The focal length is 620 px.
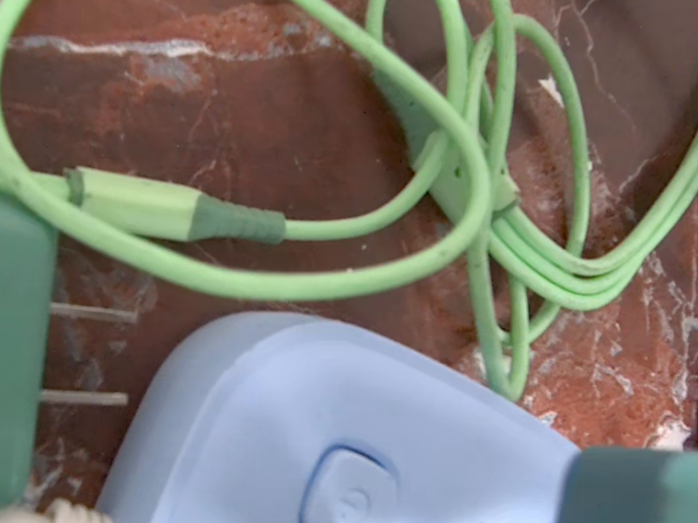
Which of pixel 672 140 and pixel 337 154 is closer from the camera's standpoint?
pixel 337 154

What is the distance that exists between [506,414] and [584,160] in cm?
7.7

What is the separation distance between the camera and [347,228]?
0.132 meters

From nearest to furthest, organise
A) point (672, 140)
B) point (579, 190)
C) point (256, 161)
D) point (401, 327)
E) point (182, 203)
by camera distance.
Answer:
point (182, 203) → point (256, 161) → point (401, 327) → point (579, 190) → point (672, 140)

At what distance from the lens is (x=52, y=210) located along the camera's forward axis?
0.283 feet

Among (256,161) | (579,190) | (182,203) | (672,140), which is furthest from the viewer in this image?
(672,140)

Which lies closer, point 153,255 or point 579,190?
point 153,255

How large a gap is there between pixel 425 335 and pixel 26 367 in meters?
0.095

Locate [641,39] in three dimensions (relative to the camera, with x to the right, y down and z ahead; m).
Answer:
(0.077, -0.058, 0.197)

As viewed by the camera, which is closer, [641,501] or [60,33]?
[641,501]

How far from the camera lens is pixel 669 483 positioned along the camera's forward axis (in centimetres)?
7.6

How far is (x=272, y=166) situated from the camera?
0.129 metres

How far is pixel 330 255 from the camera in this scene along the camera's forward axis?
0.137m

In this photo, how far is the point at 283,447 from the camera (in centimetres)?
9.6

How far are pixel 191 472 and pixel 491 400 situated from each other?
0.190 feet

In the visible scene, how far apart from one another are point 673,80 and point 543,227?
66 mm

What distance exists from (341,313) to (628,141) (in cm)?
10.2

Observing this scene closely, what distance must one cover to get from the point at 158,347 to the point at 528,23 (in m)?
0.110

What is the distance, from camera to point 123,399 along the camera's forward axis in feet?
0.359

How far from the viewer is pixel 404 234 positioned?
14.8 cm

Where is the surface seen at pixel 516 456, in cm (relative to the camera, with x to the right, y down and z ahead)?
(2.8, 3.3, 12.3)

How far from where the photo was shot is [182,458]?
0.087 metres

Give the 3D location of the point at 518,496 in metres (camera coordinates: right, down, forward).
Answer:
(0.028, 0.040, 0.123)
